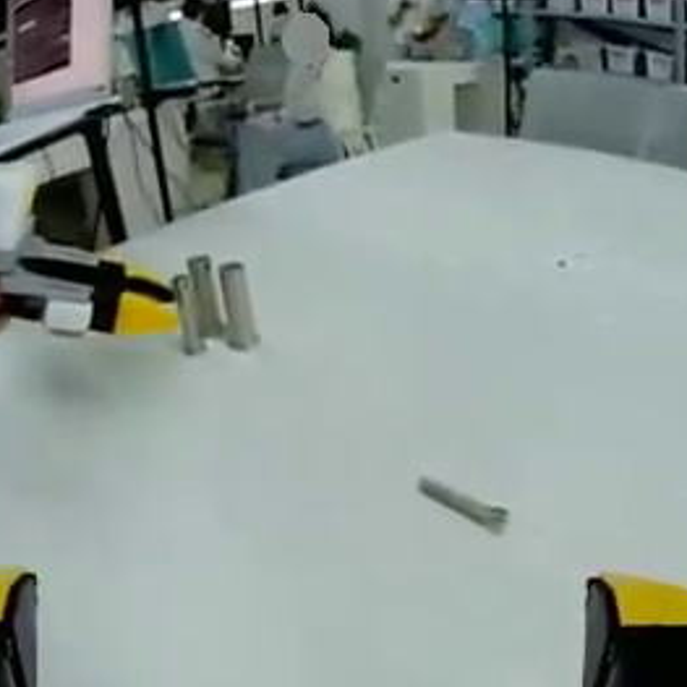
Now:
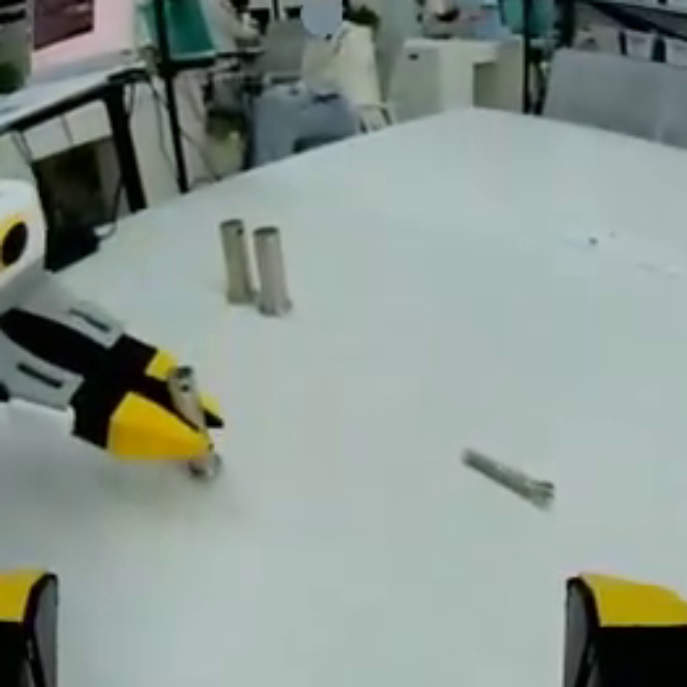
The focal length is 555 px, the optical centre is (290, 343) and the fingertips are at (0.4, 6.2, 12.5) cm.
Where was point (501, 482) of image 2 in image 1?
[455, 510]
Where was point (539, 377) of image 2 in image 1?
[502, 403]
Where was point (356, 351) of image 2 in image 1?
[320, 383]
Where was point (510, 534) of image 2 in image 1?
[466, 561]
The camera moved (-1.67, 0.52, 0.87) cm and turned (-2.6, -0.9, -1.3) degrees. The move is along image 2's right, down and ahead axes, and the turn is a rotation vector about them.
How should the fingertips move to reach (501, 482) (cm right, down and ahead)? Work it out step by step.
Match in image 1: (455, 510)
Lens distortion: too large to triangulate
Estimated depth: about 25.6 cm
Right of the camera: about 10.4 cm
Down from the camera: about 6.9 cm
Offset = (right, down, depth) - fingertips = (10.4, 6.9, 25.6) - (0.4, 6.2, 12.5) = (10.0, 0.7, 13.1) cm
Between the fingers? no
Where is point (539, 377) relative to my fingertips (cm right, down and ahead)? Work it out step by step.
Match in image 1: (502, 403)
Lens distortion: too large to triangulate
Estimated depth: about 32.0 cm
Right of the camera: about 15.4 cm
Down from the camera: about 2.1 cm
Offset = (right, down, depth) - fingertips = (15.4, 2.1, 32.0) - (0.4, 6.2, 12.5) = (15.0, -4.1, 19.5) cm
Between the fingers? no
